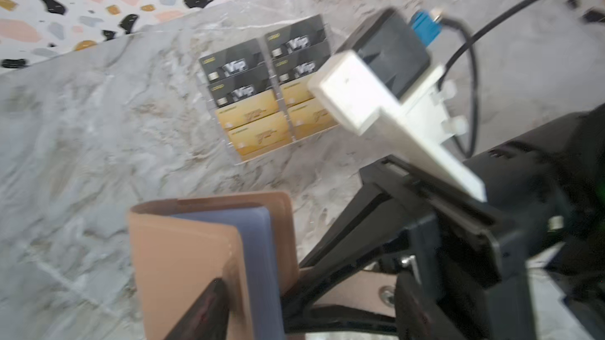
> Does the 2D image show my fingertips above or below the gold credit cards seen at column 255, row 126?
Below.
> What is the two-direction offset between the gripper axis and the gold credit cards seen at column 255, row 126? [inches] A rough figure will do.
Left 3in, down 4in.
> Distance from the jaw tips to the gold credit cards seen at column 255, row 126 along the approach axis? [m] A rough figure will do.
0.31m.
